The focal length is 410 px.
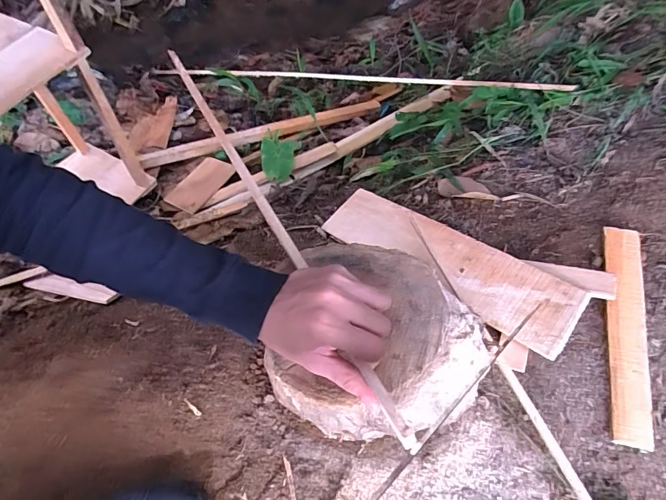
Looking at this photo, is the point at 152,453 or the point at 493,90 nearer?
the point at 152,453

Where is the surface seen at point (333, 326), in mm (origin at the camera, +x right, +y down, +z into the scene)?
(1, 58, 311)

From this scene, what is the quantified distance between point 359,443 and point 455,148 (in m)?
0.553

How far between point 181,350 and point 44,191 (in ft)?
0.972

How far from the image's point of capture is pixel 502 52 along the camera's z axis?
851 millimetres

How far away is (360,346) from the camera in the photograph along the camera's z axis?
315 mm

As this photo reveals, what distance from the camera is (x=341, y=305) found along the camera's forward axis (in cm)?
32.1

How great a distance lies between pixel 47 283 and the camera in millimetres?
815

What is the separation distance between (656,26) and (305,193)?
0.711 metres

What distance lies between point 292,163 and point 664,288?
706 millimetres

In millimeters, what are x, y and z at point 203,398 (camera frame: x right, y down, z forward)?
(-158, 182, 520)

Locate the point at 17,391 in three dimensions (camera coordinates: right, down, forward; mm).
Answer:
(-403, 182, 560)

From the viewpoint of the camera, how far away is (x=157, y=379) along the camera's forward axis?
0.550m

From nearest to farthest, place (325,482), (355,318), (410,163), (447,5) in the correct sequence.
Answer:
(355,318) < (325,482) < (410,163) < (447,5)

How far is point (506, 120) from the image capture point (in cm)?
74.8

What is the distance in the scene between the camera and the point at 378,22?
1.647 meters

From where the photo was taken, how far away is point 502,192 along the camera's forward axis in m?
0.665

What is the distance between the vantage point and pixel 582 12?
76.6 centimetres

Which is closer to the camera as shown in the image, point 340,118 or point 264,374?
point 264,374

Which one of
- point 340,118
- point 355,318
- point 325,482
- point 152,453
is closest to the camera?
point 355,318

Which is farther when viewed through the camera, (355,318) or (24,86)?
(24,86)

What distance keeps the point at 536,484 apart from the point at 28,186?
56.6 cm

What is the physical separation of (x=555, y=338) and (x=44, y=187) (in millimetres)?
536
